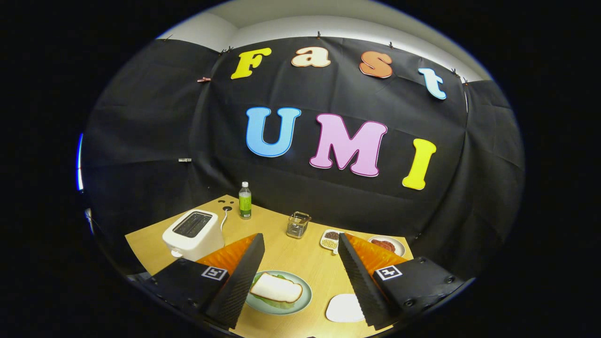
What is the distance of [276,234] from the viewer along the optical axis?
2.066 feet

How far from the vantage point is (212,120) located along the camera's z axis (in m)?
0.874

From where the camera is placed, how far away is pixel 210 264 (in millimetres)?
77

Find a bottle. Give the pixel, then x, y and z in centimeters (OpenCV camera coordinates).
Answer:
(244, 200), at (-28.3, 13.8, 68.0)

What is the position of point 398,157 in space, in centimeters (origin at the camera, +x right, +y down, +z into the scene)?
(45.2, -9.5, 64.3)

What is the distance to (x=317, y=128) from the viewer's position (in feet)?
2.353

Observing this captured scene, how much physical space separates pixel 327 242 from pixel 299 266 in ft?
0.575

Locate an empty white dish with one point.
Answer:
(343, 308)

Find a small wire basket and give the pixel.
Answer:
(297, 225)

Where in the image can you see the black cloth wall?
[150,141]

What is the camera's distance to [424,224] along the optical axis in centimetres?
66.1

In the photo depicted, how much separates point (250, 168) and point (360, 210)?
664 mm

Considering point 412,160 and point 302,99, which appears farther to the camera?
point 302,99

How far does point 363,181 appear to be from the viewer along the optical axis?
2.324 ft

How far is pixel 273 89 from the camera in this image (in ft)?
2.397

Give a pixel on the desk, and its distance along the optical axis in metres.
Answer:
(291, 256), 0.500 metres

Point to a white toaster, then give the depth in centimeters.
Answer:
[193, 233], 31.4 centimeters

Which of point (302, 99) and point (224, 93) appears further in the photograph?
point (224, 93)

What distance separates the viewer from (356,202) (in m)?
0.738

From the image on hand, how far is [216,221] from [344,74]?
36.77 inches

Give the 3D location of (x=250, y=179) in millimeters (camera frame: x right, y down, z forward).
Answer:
(-325, 30, 876)

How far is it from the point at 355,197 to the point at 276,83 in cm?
83.4
